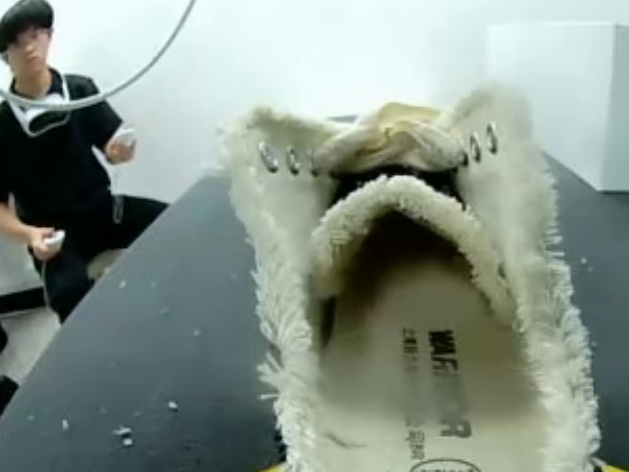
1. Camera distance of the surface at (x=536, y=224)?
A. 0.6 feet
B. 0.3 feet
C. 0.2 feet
B.
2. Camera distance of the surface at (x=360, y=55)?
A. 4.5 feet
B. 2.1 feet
A.
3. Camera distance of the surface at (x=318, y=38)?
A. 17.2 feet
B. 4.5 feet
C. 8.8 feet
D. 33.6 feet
B.
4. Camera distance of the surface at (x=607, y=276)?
0.6 feet.
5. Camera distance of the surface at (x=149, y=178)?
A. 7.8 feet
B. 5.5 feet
B.
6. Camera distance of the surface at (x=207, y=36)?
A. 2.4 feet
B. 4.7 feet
B.
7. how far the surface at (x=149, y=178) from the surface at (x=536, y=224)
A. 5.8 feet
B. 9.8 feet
A.
